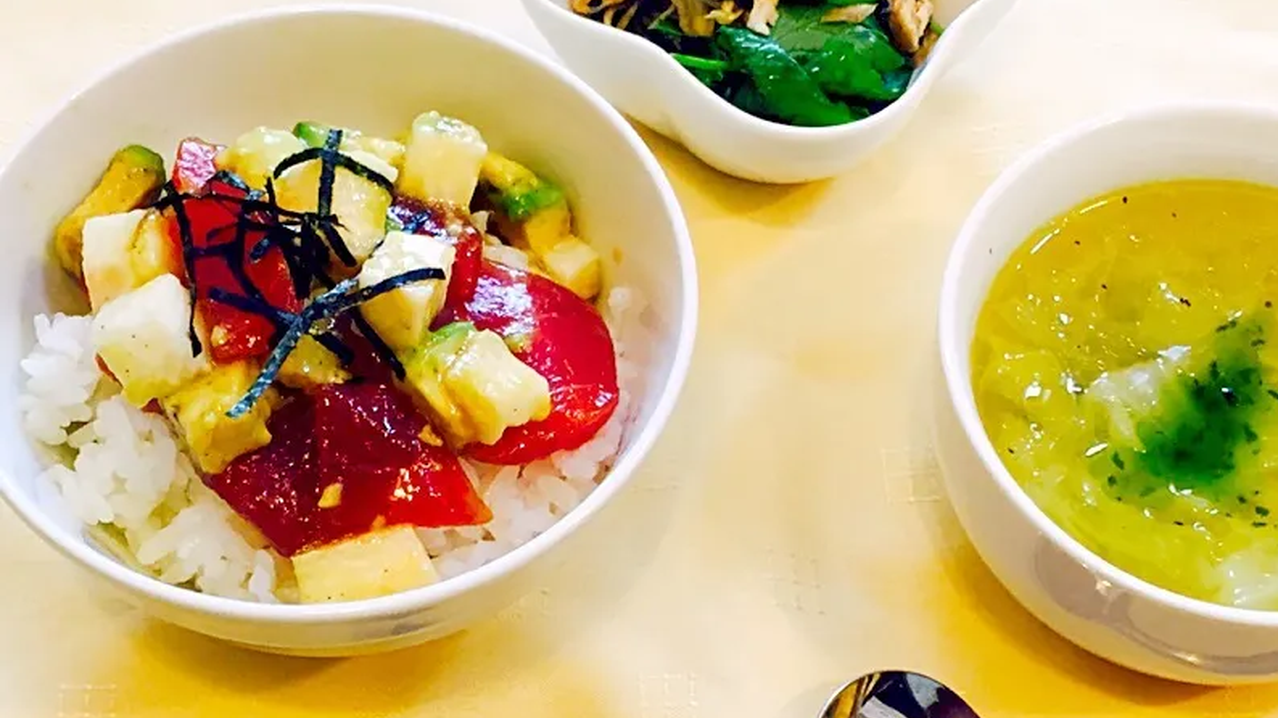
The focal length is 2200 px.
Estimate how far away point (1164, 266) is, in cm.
39.3
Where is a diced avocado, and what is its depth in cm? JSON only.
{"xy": [475, 383], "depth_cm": 37.4}
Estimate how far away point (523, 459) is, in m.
0.388
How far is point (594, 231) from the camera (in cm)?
42.2
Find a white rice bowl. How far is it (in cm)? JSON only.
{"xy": [219, 543], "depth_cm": 37.2}
